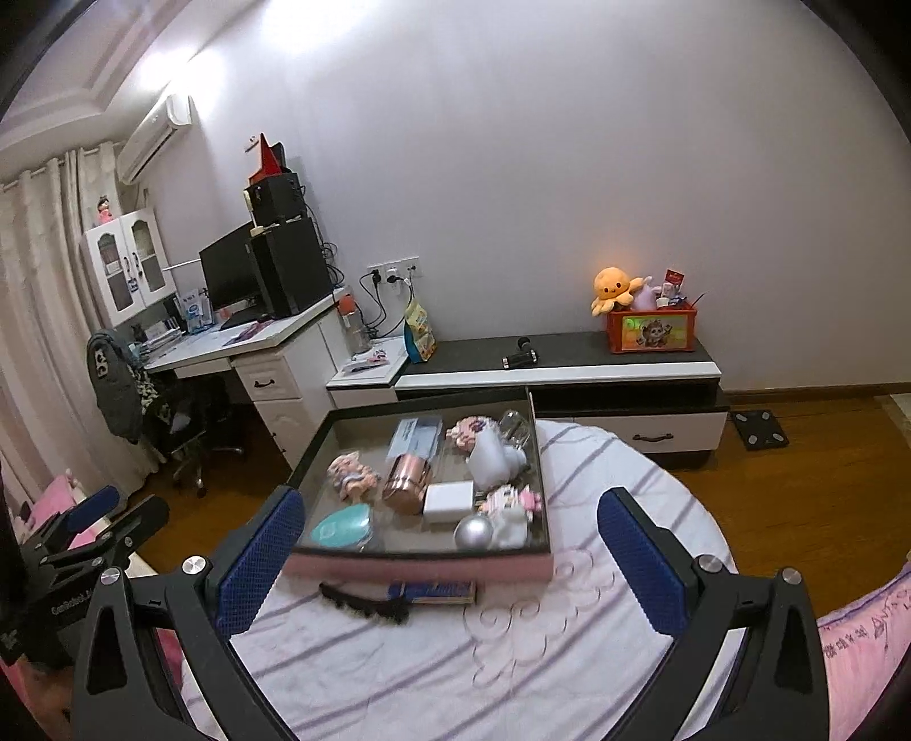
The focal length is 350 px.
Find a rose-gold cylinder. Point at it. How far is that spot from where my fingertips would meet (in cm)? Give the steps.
Where the fingertips would meet: at (451, 487), depth ≈ 12.9 cm
Rose-gold cylinder: at (406, 484), depth ≈ 34.8 cm
Forward = object depth − fingertip depth = 34.8 − 12.9 = 21.9 cm
Right of the fingertips ≈ -4.4 cm
Down from the fingertips ≈ 5.9 cm
Distance = √(forward² + right² + down²) = √(21.9² + (-4.4)² + 5.9²) = 23.1 cm
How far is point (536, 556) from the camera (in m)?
0.245
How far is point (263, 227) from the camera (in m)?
1.149
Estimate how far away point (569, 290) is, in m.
1.296
